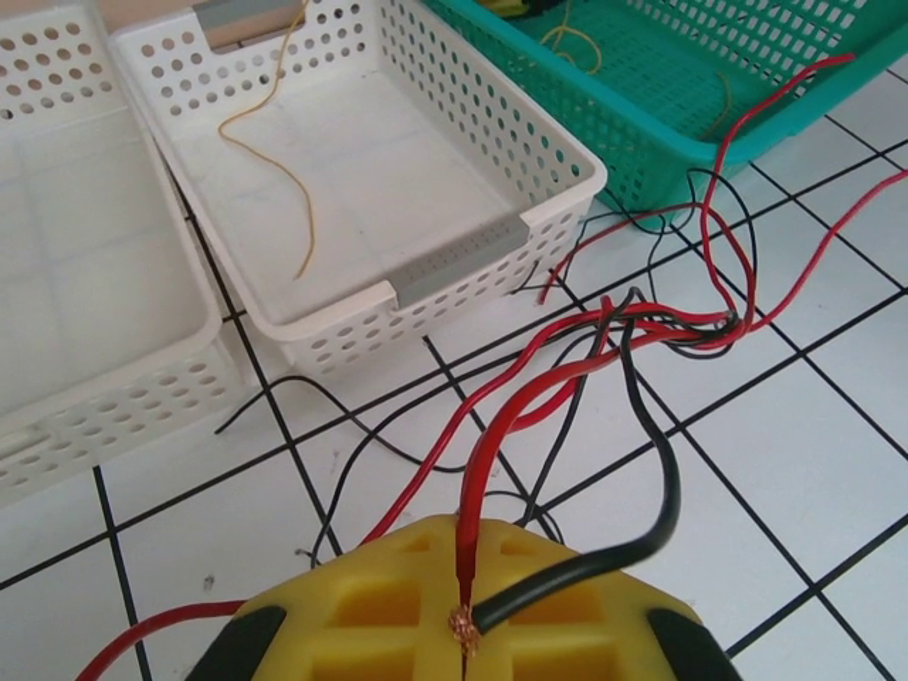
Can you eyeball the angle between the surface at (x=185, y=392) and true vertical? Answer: 11 deg
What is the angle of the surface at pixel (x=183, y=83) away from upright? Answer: 6 deg
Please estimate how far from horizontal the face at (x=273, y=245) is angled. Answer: 1 deg
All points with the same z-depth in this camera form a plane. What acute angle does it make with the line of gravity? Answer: 58 deg
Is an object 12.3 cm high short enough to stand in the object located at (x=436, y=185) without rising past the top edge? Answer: no
